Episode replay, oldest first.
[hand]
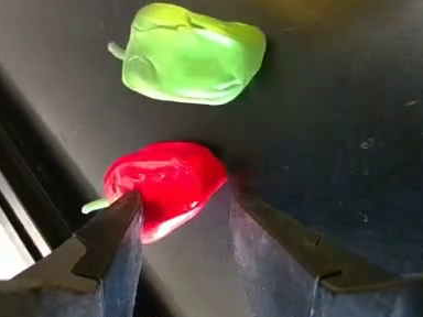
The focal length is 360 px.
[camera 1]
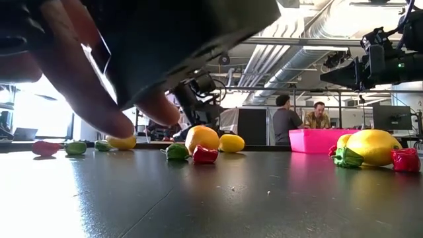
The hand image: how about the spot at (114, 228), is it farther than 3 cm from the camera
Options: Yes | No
Yes
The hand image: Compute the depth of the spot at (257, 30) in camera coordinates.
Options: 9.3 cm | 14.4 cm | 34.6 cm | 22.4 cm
9.3 cm
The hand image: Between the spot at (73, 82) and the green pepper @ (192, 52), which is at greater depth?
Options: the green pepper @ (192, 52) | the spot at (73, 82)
the spot at (73, 82)
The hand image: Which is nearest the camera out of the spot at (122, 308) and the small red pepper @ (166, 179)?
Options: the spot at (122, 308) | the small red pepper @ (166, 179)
the spot at (122, 308)
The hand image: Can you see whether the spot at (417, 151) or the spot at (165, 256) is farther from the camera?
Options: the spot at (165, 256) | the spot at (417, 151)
the spot at (165, 256)
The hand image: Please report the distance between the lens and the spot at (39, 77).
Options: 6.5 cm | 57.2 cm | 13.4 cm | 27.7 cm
13.4 cm
